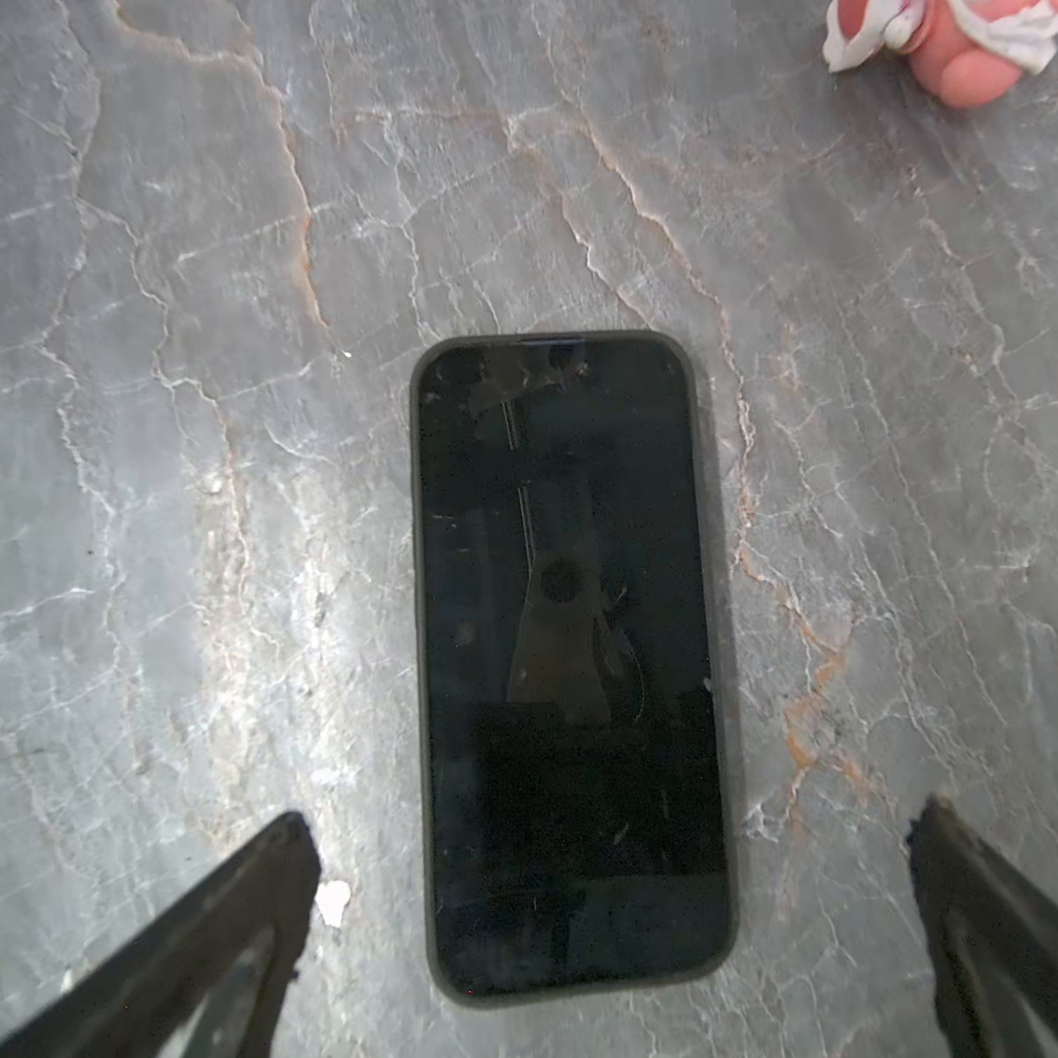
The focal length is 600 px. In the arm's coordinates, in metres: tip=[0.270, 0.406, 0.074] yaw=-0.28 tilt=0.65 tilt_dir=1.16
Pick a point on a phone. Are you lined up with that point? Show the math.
Phone: pixel (569, 659)
Going straight down, the gripper lands at: (580, 769)
Offset right in the picture ≈ -0.002 m
Offset up in the picture ≈ 0.024 m
Picture right, in the arm's axes = (cos(yaw), sin(yaw)) = (cos(-0.28), sin(-0.28)) = (0.961, -0.276)
Picture up, in the arm's axes = (-sin(yaw), cos(yaw)) = (0.276, 0.961)
Move = offset right × picture right + offset up × picture up = -0.002 × (0.961, -0.276) + 0.024 × (0.276, 0.961) = (0.005, 0.024) m
Goal = tip + move = (0.270, 0.406) + (0.005, 0.024) = (0.275, 0.430) m
Distance to move = √(0.005² + 0.024²) = 0.025 m
Lined up (within 0.02 m)? 0.025 ≥ 0.02, so no
